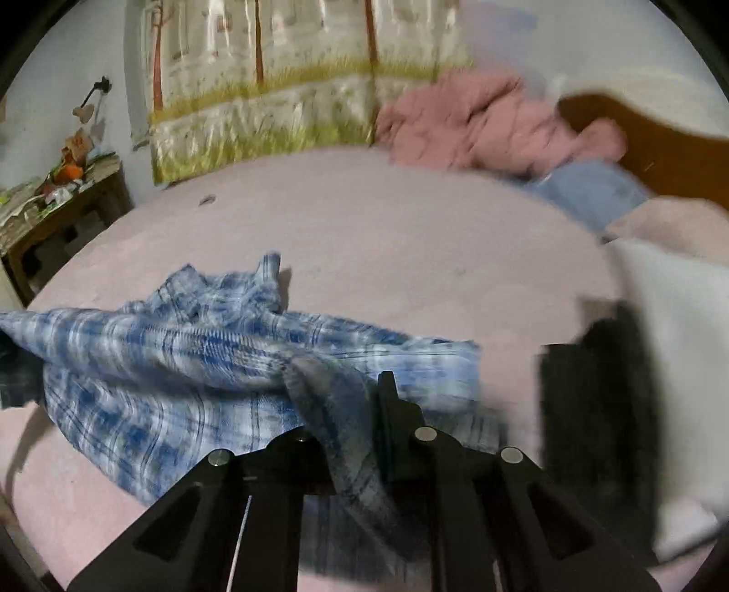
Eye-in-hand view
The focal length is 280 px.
**Question:** between the point at (573, 300) and the curtain seen at (292, 91) which is further from camera
A. the curtain seen at (292, 91) B. the point at (573, 300)
**Answer:** A

**Question:** between the point at (392, 201) and the point at (498, 473) which is further from camera
A. the point at (392, 201) B. the point at (498, 473)
**Answer:** A

**Question:** between the point at (433, 160) and the point at (516, 473) which is further from camera
A. the point at (516, 473) B. the point at (433, 160)
**Answer:** B

**Question:** between the point at (149, 157) and the point at (223, 233) which is further from camera
A. the point at (223, 233) B. the point at (149, 157)
**Answer:** B

**Question:** need distance the curtain seen at (292, 91) to the point at (516, 473)
A. 133 centimeters B. 226 centimeters
**Answer:** A

**Question:** need distance the point at (498, 473) to the point at (149, 157)
A. 187 centimeters B. 272 centimeters
**Answer:** A

